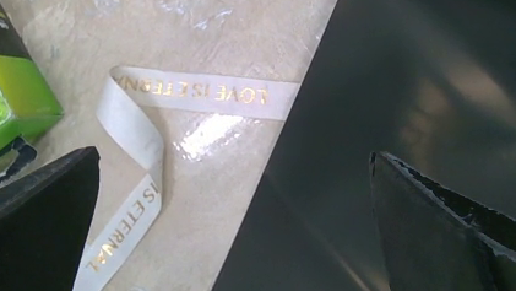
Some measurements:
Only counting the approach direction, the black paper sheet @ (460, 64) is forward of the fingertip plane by 12 centimetres.
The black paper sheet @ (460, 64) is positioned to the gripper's right.
